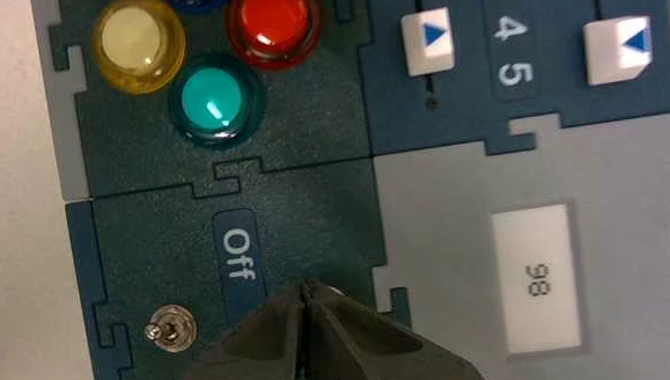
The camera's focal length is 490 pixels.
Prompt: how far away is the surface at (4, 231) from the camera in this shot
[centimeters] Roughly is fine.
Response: The surface at (4, 231) sits about 24 centimeters away.

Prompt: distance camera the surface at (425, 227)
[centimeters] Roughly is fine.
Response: The depth is 17 centimeters.

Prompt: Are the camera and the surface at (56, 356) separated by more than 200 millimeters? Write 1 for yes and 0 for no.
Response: 1

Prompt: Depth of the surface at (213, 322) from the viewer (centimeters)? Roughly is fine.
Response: About 17 centimeters from the camera.

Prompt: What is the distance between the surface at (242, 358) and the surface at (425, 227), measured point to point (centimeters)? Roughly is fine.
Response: Just about 10 centimeters.

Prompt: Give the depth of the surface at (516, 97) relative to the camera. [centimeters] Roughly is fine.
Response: Looks like 17 centimeters.

